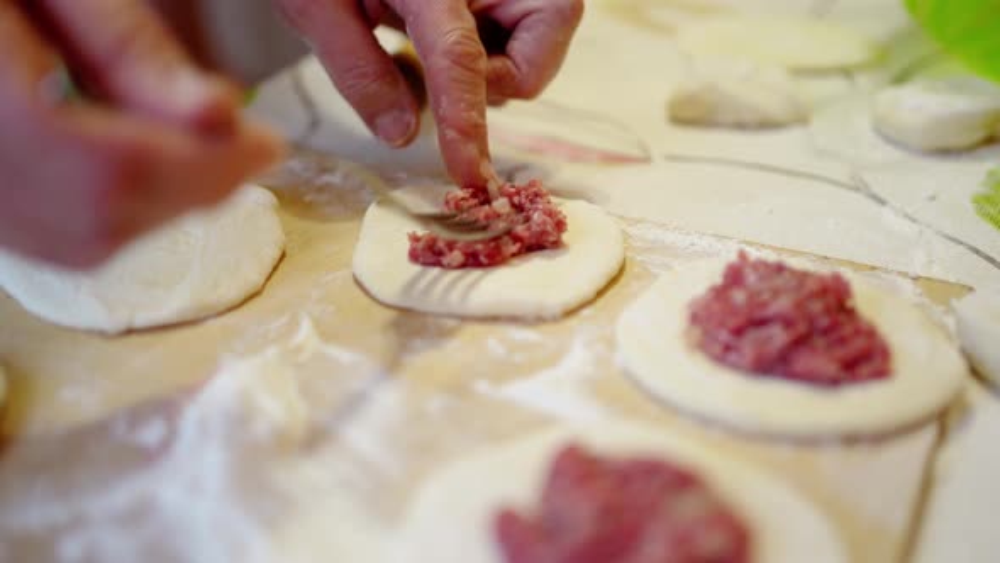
What's the camera's distance to the pink minced meat at (788, 326)? Tell me briefly. 15.6 inches.
Okay, and how long is the pink minced meat at (788, 326)? Tell me briefly. It's about 2.5 inches long.
What would a ruler say the flat dough disc at (780, 395) is, lengthwise? Tell me briefly. Best guess, 4.1 inches.
